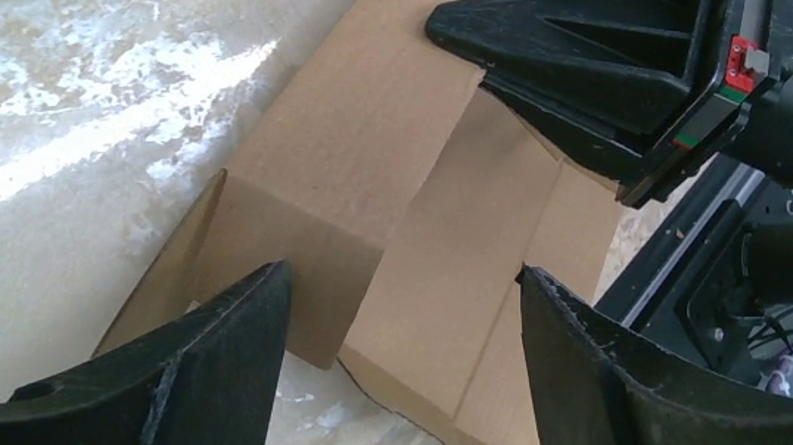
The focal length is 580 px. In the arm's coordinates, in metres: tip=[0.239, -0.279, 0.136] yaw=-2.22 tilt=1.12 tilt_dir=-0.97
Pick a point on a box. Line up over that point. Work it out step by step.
Box: pixel (404, 192)
Where the gripper would land: (258, 280)
Gap right in the picture ~ 0.000 m
Gap up in the picture ~ 0.021 m
Picture right, in the arm's axes = (cos(yaw), sin(yaw)) = (cos(-2.22), sin(-2.22)) = (-0.605, -0.797)
Picture up, in the arm's axes = (-sin(yaw), cos(yaw)) = (0.797, -0.605)
Move = gap right * picture right + gap up * picture up = 0.000 * (-0.605, -0.797) + 0.021 * (0.797, -0.605) = (0.017, -0.013) m
Goal = tip + move = (0.239, -0.279) + (0.017, -0.013) = (0.256, -0.292) m
Length of the move = sqrt(0.017**2 + (-0.013)**2) = 0.021 m
Lined up already (within 0.02 m)? 0.021 >= 0.02, so no
